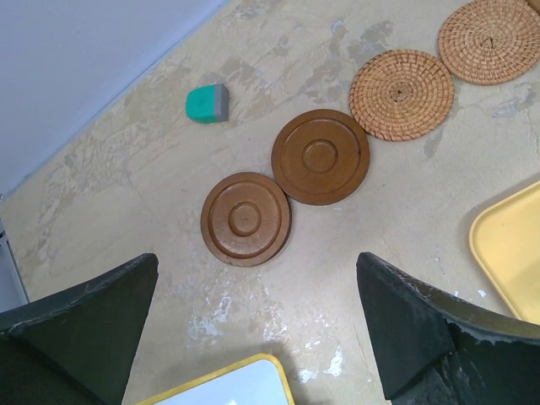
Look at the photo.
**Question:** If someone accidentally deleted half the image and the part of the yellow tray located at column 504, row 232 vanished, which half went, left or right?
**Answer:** right

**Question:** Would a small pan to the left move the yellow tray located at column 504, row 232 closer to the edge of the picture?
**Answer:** yes

